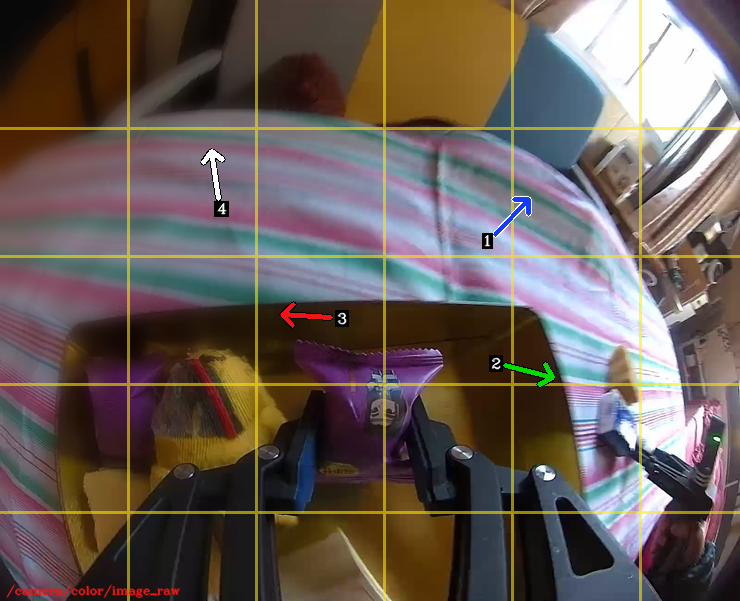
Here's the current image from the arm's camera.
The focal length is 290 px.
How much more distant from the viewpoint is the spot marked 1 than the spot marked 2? ~14.9 cm
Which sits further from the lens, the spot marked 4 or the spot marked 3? the spot marked 4
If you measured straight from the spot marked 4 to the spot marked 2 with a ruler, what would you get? ~33.6 cm
